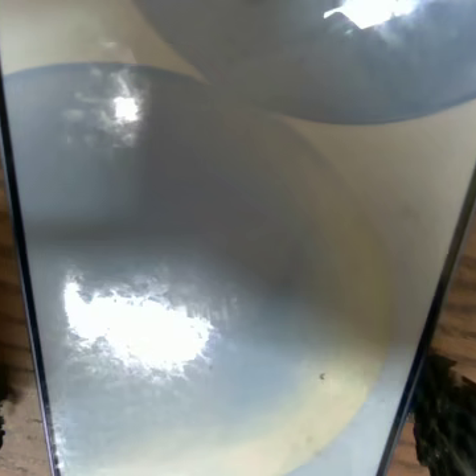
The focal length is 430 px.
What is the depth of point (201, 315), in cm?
8.7
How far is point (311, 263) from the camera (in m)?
0.08
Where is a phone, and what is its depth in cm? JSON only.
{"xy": [249, 140], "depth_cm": 7.3}
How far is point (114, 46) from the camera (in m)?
0.07
